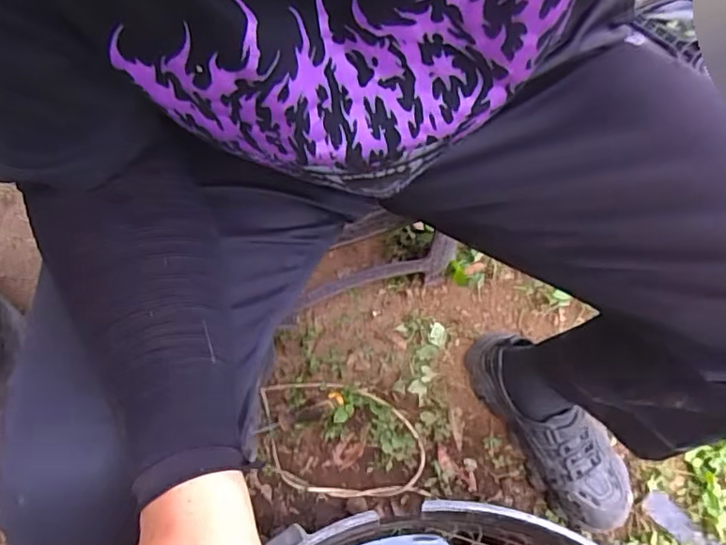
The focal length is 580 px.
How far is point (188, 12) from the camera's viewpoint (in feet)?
0.825

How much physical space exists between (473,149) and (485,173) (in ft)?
0.070

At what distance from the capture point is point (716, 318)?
44.2 centimetres

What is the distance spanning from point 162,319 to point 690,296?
37.7cm

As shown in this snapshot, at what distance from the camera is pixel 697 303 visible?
0.447 meters

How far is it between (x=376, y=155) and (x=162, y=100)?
12.6 cm

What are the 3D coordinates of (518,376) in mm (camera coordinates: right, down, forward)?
(203, 140, 775)

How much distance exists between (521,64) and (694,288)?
0.241m

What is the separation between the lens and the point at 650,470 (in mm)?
838

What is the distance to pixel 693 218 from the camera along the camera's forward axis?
43.3 cm

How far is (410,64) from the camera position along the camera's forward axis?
322mm

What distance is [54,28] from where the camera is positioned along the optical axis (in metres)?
0.255

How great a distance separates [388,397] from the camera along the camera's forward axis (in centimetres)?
84.8

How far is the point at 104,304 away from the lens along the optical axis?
0.989 ft

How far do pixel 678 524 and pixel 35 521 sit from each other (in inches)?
32.27

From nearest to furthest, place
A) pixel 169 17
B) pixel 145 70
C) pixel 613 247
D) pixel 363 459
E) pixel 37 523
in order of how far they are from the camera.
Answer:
pixel 169 17 → pixel 145 70 → pixel 37 523 → pixel 613 247 → pixel 363 459

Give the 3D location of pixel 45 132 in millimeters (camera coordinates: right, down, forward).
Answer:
(-162, -70, 288)

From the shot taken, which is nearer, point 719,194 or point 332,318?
point 719,194

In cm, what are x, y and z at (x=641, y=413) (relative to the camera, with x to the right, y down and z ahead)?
(29.2, 15.2, 63.0)

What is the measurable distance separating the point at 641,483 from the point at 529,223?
549 millimetres

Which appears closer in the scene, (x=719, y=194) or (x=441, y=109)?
(x=441, y=109)

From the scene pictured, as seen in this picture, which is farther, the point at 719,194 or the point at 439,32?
the point at 719,194

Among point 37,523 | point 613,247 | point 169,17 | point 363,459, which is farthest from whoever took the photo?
point 363,459
